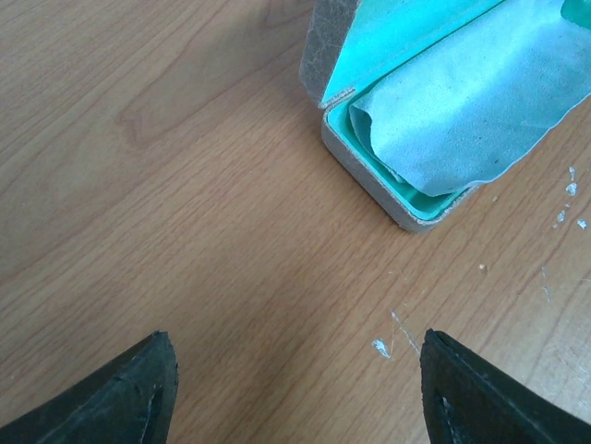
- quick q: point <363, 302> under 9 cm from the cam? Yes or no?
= No
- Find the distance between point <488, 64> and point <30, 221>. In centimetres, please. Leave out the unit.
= 21.4
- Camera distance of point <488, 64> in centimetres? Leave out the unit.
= 16.8
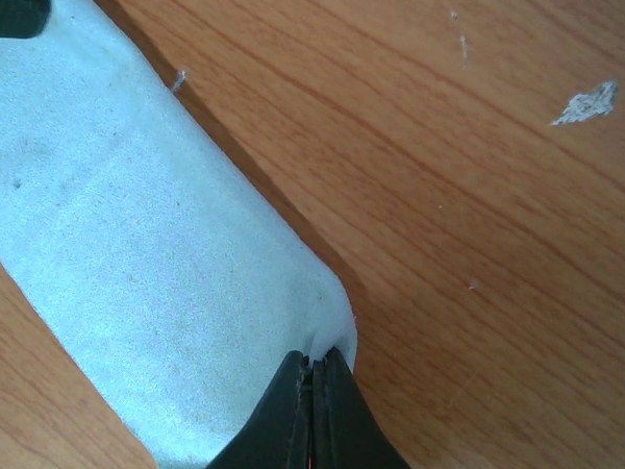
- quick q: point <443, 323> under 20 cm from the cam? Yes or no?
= Yes
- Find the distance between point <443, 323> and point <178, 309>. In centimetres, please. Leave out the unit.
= 6.5
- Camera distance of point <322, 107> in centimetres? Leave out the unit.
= 9.5
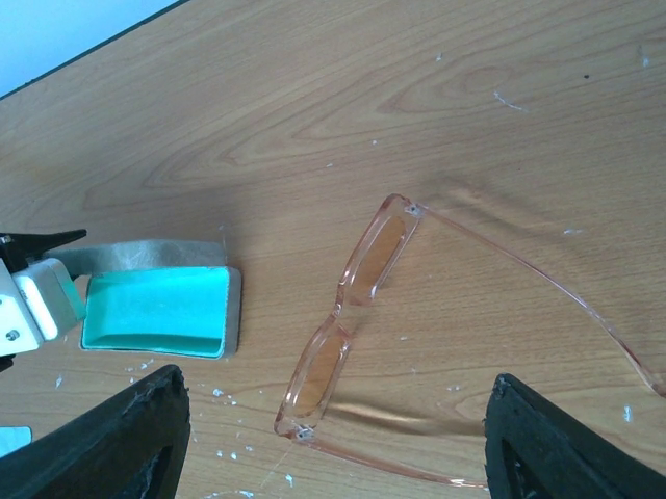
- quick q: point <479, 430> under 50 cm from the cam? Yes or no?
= Yes
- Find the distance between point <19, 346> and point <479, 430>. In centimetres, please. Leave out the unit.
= 24.1
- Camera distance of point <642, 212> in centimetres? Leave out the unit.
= 19.8
